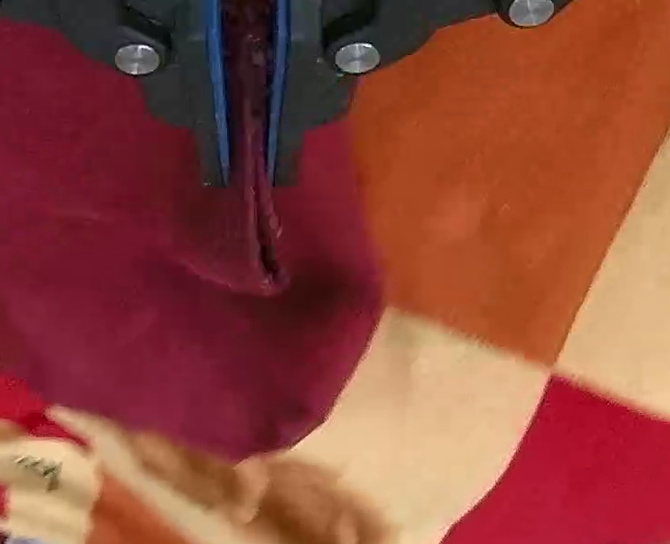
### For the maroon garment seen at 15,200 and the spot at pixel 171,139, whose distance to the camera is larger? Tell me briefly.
The farther one is the maroon garment seen at 15,200.

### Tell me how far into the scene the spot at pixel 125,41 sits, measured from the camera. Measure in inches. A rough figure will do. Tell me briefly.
That's 3 inches.

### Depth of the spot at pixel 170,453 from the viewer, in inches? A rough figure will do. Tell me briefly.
About 11 inches from the camera.

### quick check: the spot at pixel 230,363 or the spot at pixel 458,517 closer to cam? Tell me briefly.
The spot at pixel 230,363 is closer to the camera.

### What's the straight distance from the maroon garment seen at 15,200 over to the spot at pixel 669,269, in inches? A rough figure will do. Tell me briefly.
Roughly 9 inches.

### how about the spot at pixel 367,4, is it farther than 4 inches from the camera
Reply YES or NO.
NO

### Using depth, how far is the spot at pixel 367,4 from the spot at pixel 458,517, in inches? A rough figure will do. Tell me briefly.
It comes to 9 inches.

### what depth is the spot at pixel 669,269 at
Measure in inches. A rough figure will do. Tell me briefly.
Approximately 6 inches.

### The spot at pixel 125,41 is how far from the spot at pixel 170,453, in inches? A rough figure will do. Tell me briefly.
~10 inches

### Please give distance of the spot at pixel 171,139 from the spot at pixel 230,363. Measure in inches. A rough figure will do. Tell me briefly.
Close to 3 inches.

